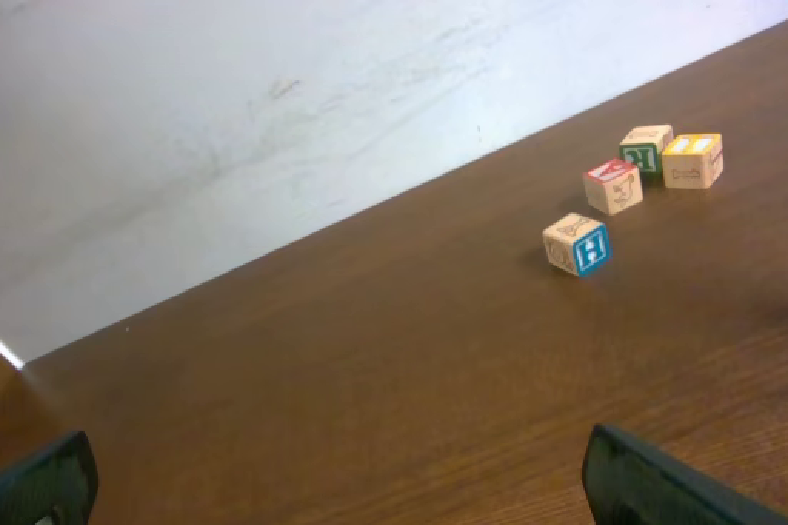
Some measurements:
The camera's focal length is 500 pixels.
**How far does the camera sit from the animal block at [696, 153]? Use cm.**
I'd say 36.4cm.

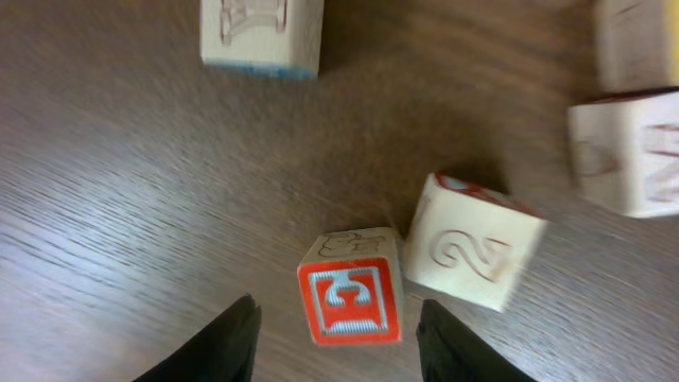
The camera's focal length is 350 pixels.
**How far does the camera sit from the pale block at [623, 127]? Use cm.**
I'd say 8.6cm.

